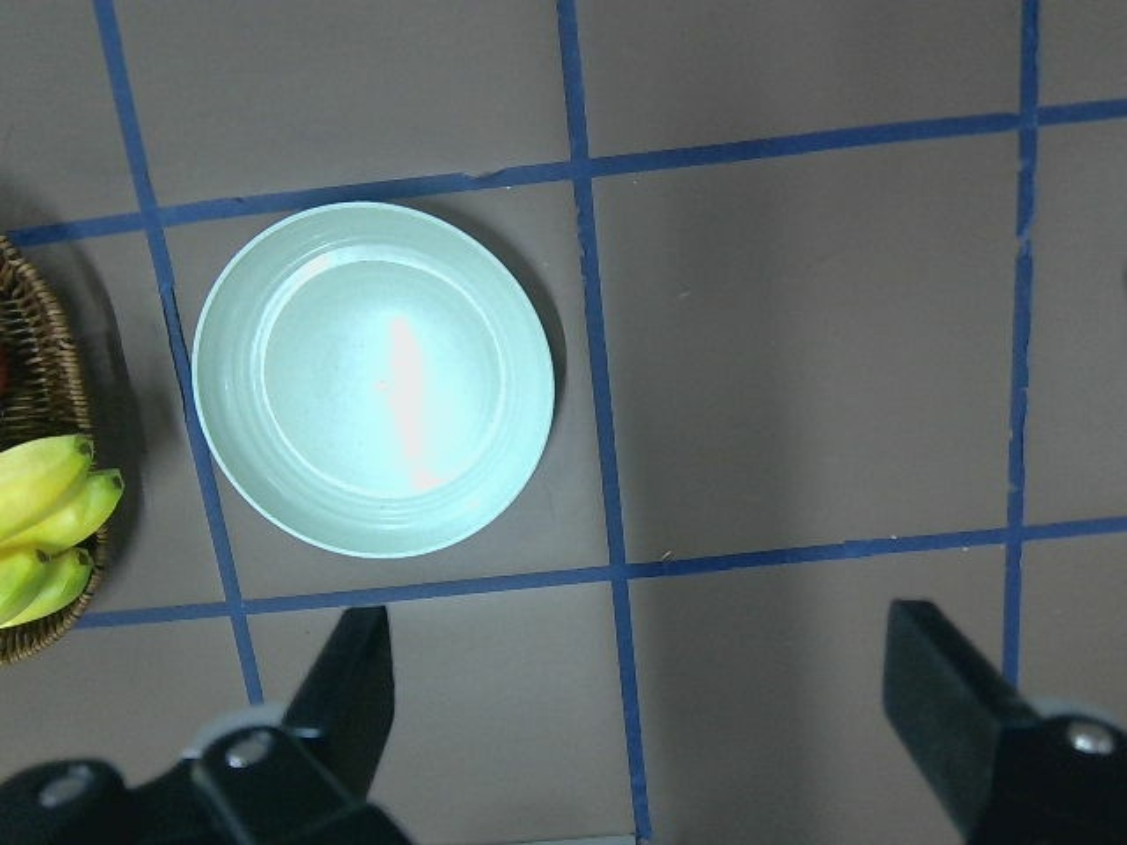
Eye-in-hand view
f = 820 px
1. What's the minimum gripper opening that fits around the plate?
about 19.7 centimeters
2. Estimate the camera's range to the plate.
about 46.8 centimeters
